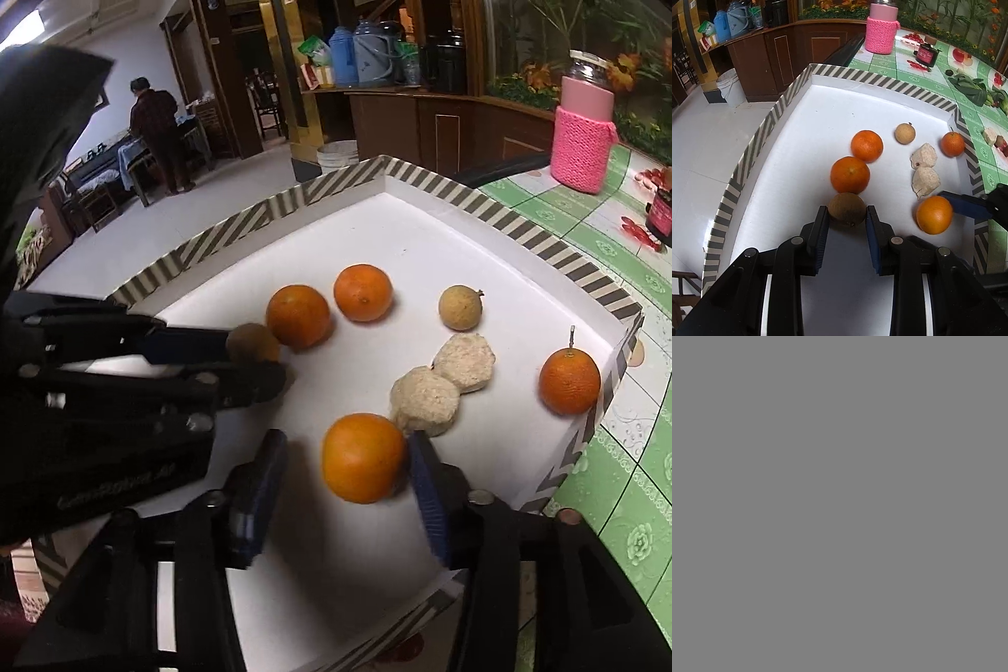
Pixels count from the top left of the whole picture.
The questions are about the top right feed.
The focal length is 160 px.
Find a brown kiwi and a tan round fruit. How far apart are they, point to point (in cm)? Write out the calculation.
Brown kiwi: pixel (846, 209), depth ≈ 10.9 cm
Tan round fruit: pixel (904, 132), depth ≈ 16.1 cm
Difference across the image ≈ 9.2 cm
Depth difference = 16.1 − 10.9 = 5.2 cm
Straight-line distance = √(difference across the image² + depth difference²) = √(9.2² + 5.2²) = 10.6 cm
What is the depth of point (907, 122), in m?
0.195
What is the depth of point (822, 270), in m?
0.108
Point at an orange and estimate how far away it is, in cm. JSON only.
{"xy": [934, 214], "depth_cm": 11.1}
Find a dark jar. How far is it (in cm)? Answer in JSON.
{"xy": [926, 54], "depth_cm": 30.2}
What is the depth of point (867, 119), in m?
0.188
